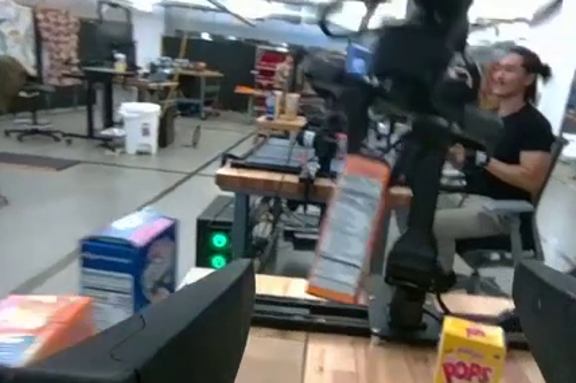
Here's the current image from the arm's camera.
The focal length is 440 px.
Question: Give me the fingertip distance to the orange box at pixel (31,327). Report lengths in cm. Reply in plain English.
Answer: The distance from the fingertips to the orange box at pixel (31,327) is 18.7 cm.

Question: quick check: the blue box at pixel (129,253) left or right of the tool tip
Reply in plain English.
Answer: With the gripper as reference, the blue box at pixel (129,253) sits to the left.

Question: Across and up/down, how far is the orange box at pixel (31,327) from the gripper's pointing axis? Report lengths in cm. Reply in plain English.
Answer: The alignment correction needed for the orange box at pixel (31,327) in the tool frame is 15.9 cm left and 6.7 cm down.

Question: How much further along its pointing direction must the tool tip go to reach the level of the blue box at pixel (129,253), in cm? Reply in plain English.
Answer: Measured along the approach axis, the fingertips are short of the blue box at pixel (129,253) by 17.7 cm.

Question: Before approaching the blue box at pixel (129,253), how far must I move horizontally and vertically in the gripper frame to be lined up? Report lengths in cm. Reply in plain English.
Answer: The alignment correction needed for the blue box at pixel (129,253) in the gripper's frame is 16.5 cm left and 8.0 cm down.

